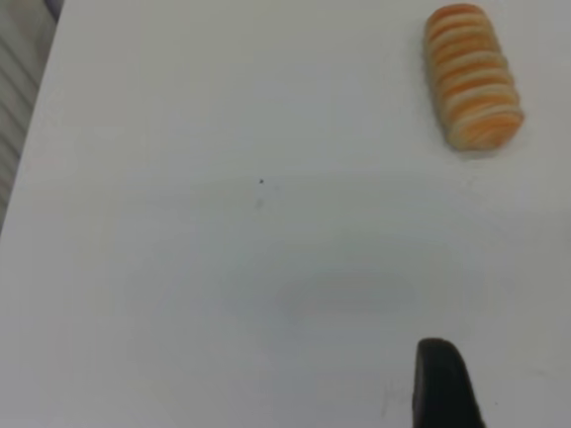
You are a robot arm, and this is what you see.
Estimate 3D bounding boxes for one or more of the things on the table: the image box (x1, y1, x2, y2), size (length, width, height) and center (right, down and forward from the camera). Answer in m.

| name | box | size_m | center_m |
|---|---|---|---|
| brown bread roll | [425, 4, 523, 150] | [0.137, 0.059, 0.040] | [0.153, -0.112, 0.510] |

